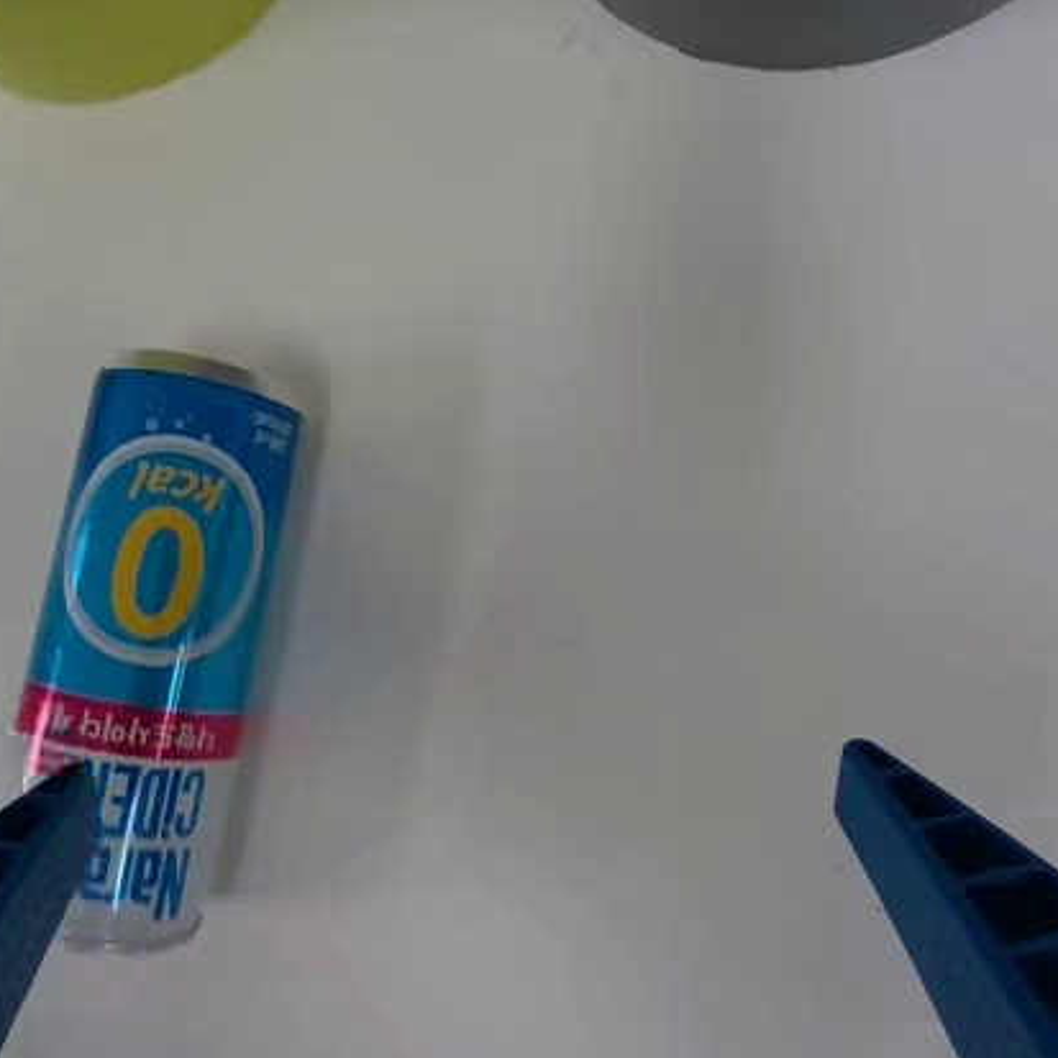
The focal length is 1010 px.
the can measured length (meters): 0.131
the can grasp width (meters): 0.051
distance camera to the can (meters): 0.223
